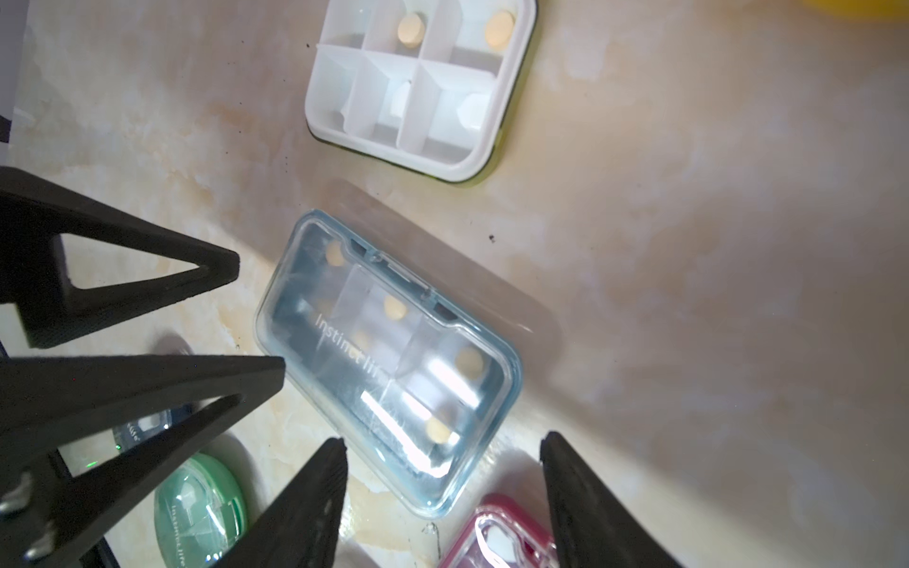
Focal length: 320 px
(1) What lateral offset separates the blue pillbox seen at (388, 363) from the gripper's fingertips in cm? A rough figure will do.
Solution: left: 3
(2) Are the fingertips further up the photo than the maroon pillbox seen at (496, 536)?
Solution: yes
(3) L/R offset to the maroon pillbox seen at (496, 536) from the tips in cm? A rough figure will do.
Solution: right: 2
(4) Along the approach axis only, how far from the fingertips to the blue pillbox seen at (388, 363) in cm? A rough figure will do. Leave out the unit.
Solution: 5
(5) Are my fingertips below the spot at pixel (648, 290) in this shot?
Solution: yes
